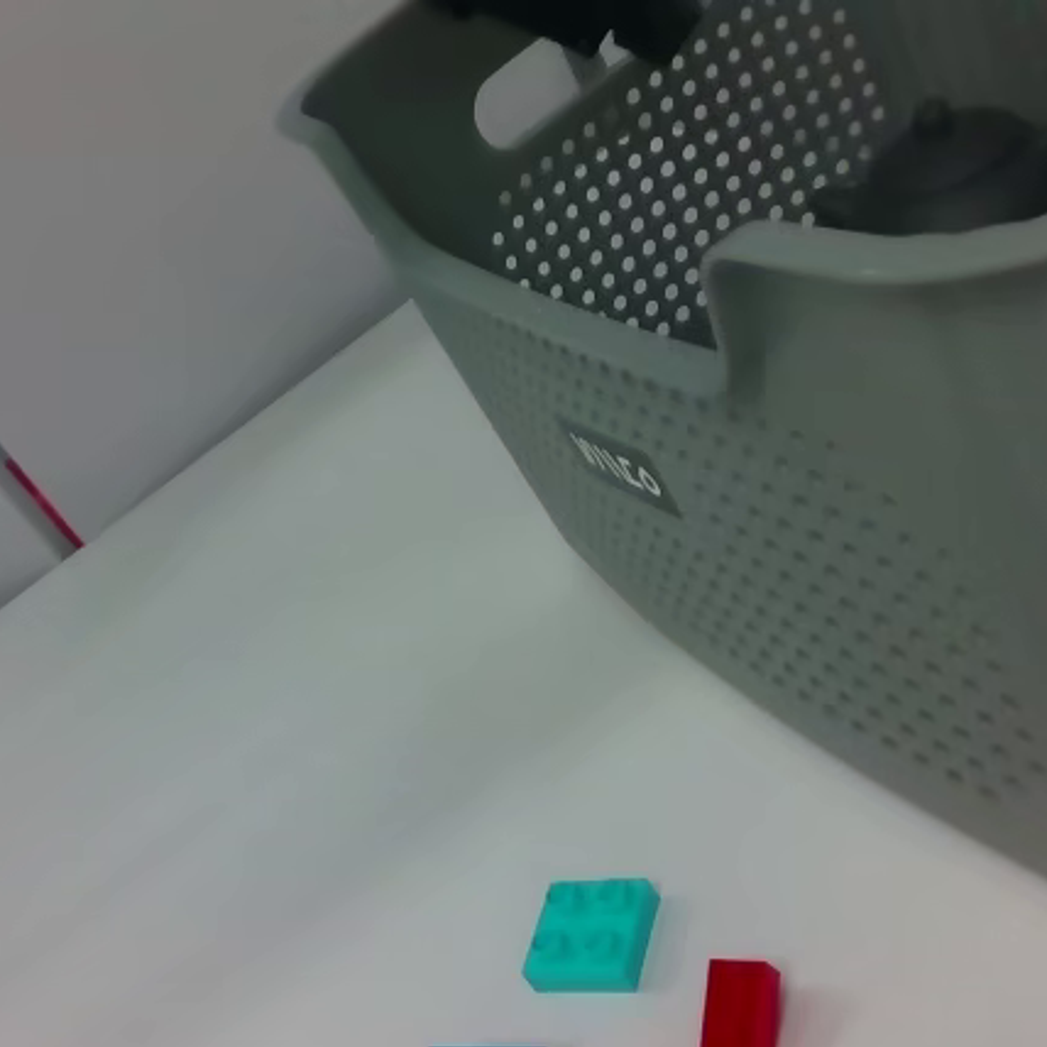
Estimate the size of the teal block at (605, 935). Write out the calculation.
True size ~ 3.2 cm
Endpoints: (534, 935), (649, 935)
Apparent size = 649 - 534 = 115 px
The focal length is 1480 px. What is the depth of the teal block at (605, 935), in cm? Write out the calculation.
Depth = focal length * true size / apparent size = 1480 * 3.2 / 115 = 41.2 cm
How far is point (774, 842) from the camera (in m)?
0.405
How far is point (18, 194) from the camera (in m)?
0.756
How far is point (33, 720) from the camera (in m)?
0.700
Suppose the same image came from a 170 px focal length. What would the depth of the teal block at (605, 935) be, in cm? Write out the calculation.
Depth = focal length * true size / apparent size = 170 * 3.2 / 115 = 4.7 cm
